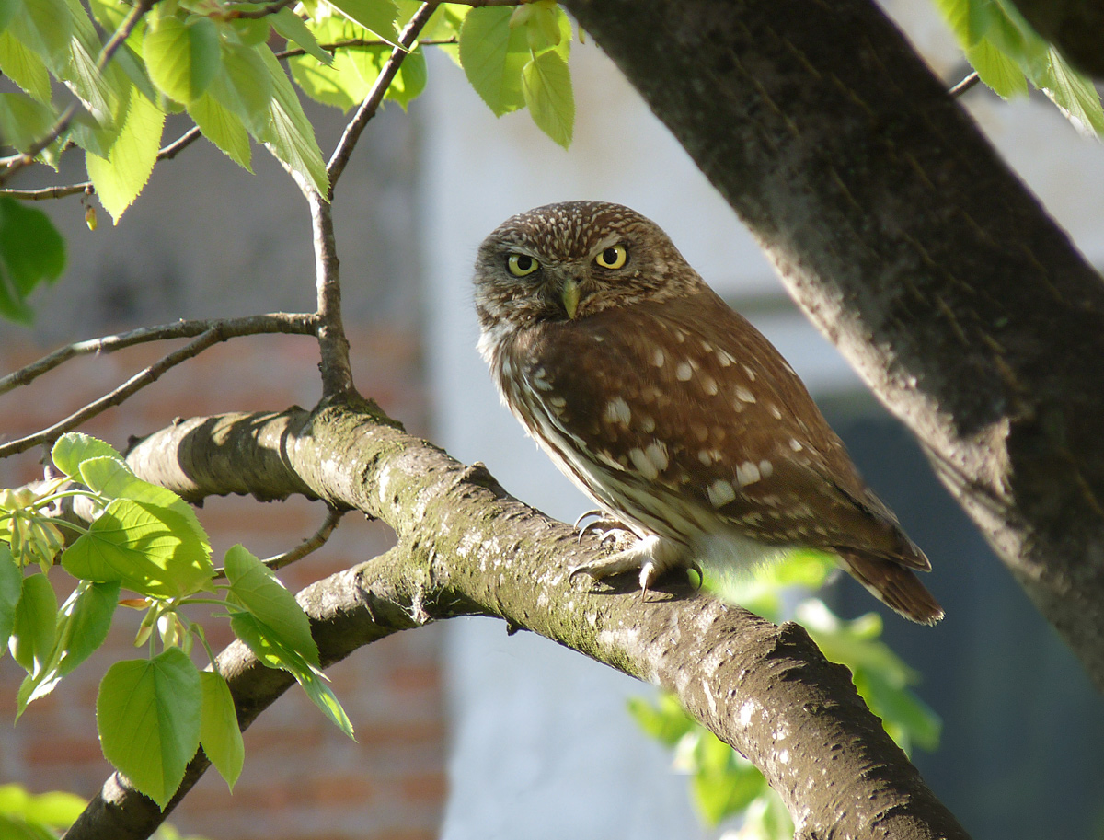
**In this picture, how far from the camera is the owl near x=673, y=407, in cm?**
53.2 centimetres

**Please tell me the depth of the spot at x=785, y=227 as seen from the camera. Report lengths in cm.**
32.1 centimetres

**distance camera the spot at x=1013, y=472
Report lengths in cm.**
31.1 centimetres

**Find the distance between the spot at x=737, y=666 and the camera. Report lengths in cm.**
38.4 centimetres

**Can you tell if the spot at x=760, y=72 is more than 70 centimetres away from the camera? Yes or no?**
no

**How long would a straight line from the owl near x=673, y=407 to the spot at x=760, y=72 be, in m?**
0.224 metres

